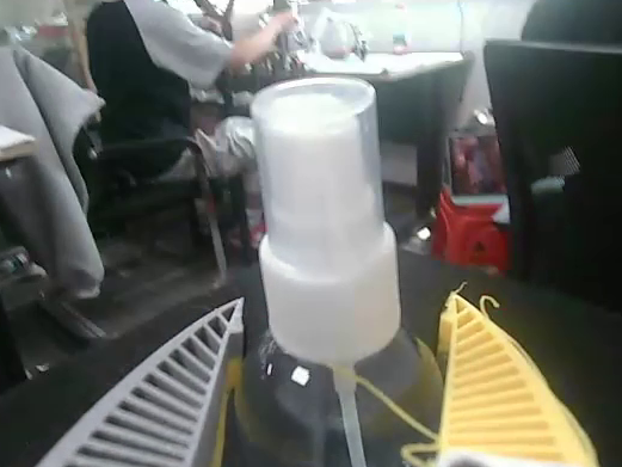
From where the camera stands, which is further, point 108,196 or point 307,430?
point 108,196

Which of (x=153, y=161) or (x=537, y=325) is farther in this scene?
(x=153, y=161)

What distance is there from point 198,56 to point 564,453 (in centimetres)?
195.8

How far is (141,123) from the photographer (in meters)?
1.94

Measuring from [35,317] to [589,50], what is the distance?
207.7 cm

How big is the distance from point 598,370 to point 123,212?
73.62 inches

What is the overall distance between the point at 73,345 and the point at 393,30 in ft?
6.36

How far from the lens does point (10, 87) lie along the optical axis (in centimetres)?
156.0

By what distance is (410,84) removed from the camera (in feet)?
7.59

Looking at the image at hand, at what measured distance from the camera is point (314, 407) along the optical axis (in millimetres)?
109

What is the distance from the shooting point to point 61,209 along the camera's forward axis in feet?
5.57

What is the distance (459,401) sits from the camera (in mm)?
97

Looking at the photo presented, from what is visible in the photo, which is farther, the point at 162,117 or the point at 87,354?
the point at 162,117

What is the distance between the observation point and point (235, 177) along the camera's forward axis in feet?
6.89

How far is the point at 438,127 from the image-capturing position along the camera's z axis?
238.2cm

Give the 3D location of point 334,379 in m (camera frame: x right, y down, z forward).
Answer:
(0.005, 0.029, 0.108)

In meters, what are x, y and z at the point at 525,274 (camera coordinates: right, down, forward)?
(0.310, 0.058, 0.780)

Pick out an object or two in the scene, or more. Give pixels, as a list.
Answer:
- clear bottle [313, 388]
